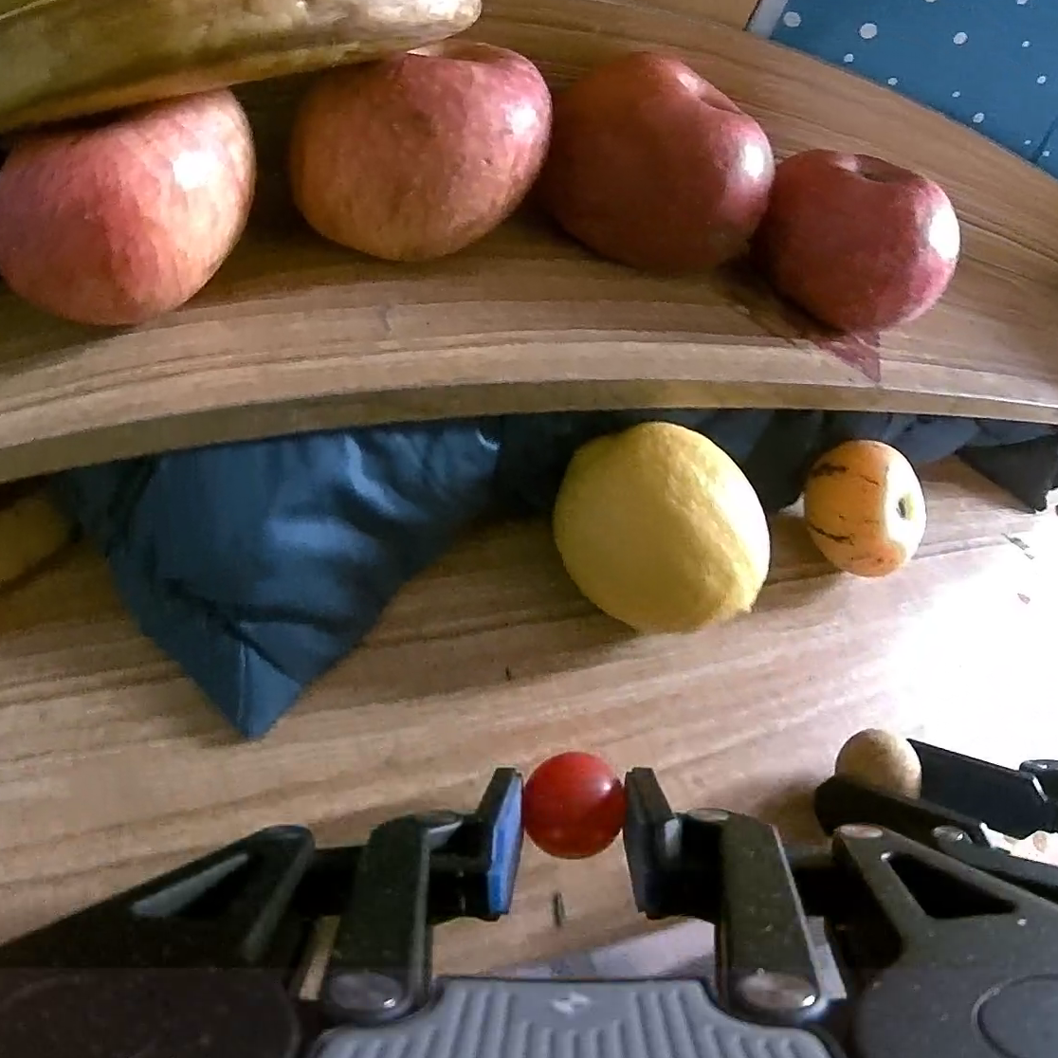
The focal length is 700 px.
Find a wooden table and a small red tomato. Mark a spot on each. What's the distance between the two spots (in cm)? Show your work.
Wooden table: at (45, 775), depth ≈ 13.9 cm
Small red tomato: at (574, 806), depth ≈ 13.6 cm
Difference in the image plane ≈ 13.5 cm
Depth difference = 13.9 - 13.6 = 0.3 cm
Distance = sqrt(difference in the image plane^2 + depth difference^2) = sqrt(13.5^2 + 0.3^2) = 13.5 cm
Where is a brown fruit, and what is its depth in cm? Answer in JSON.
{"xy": [877, 761], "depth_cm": 18.0}
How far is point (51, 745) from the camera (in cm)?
14.3
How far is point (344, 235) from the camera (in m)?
0.146
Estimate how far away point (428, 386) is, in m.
0.147
